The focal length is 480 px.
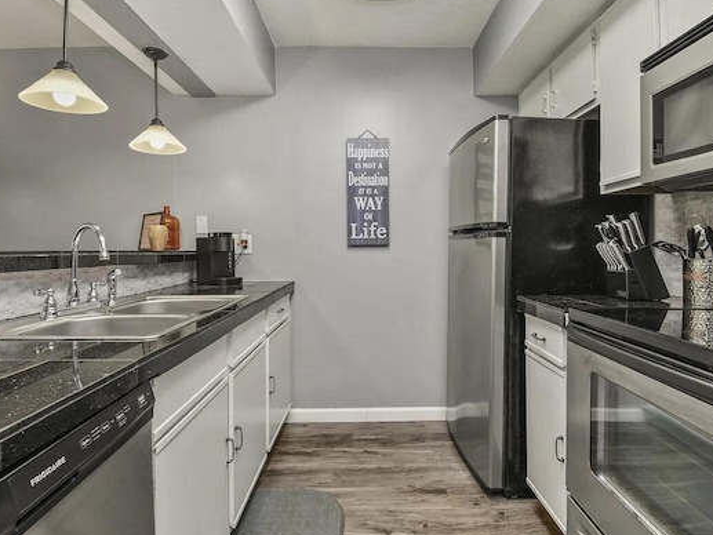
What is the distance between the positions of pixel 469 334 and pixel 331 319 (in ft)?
3.26

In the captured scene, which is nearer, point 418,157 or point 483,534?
point 483,534

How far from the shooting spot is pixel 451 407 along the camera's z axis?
2714 millimetres

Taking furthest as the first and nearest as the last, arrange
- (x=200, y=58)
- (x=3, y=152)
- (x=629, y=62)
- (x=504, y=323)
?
(x=3, y=152)
(x=200, y=58)
(x=504, y=323)
(x=629, y=62)

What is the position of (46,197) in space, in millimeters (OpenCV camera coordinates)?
(-1871, -422, 2982)

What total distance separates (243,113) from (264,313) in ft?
4.76

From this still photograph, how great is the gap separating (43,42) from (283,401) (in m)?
2.50

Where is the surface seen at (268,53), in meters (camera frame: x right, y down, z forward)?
(-0.51, -1.24, 2.78)

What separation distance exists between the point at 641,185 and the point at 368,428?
2.03m

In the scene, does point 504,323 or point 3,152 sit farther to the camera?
point 3,152

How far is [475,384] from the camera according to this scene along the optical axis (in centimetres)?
224

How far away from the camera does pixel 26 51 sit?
9.46ft

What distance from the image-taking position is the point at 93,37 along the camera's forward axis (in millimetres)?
2867

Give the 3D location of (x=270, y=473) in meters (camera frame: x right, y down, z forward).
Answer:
(-0.41, 0.99, 2.32)

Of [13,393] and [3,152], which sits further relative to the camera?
[3,152]

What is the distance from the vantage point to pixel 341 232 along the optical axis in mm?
2987

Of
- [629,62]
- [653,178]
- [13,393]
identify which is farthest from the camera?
[629,62]

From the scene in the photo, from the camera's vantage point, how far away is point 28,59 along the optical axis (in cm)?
290

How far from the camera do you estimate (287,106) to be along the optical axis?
2985mm

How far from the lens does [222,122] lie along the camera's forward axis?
3007mm

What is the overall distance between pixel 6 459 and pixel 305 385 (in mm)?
2493

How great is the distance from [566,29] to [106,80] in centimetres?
261

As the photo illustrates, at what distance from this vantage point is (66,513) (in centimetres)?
72
